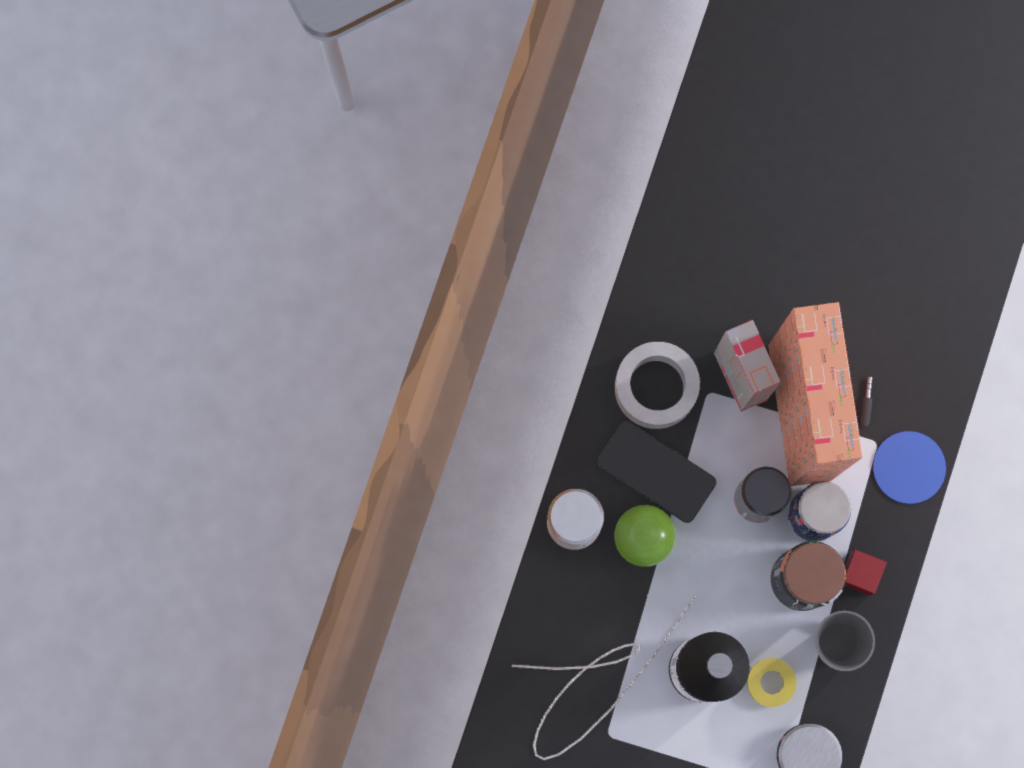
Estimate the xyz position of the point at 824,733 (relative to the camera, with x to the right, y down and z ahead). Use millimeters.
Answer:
(418, 468, 3091)

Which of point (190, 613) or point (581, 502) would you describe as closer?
point (581, 502)

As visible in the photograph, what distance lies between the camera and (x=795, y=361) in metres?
2.947

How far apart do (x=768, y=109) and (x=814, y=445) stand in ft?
1.944

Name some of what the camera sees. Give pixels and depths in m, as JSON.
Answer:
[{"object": "phone", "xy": [656, 471], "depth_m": 3.168}]

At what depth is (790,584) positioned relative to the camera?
9.874 feet

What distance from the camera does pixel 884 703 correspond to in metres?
3.852

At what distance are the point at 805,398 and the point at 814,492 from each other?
0.197 m

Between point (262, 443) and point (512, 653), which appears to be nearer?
point (512, 653)

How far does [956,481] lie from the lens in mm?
3903

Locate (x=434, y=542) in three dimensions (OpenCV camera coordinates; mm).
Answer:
(-131, 267, 3893)

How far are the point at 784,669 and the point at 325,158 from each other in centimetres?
135.1

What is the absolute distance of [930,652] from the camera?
12.674 feet

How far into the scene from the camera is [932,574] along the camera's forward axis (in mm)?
3881

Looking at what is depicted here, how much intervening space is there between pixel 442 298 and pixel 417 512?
77.2 centimetres

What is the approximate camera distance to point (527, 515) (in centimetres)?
389.8

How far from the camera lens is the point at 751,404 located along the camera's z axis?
314.4cm

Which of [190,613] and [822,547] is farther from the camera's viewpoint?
[190,613]
